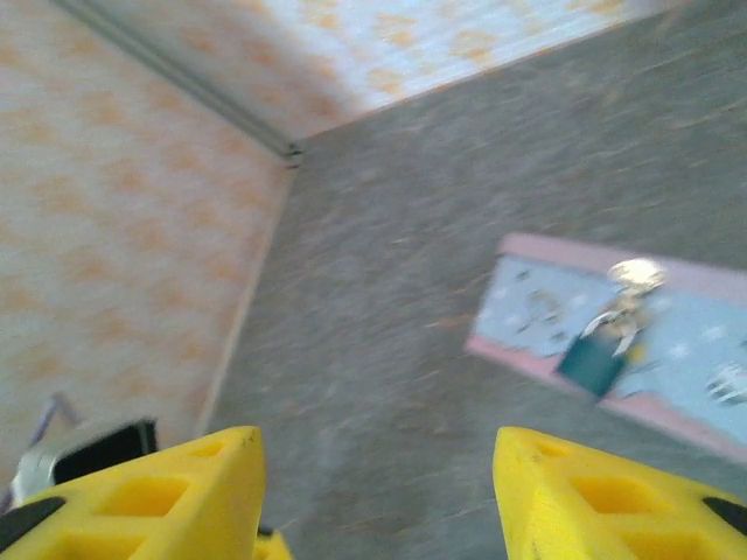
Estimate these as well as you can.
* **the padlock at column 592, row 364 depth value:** 21.8 centimetres.
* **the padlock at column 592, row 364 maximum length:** 4.1 centimetres.
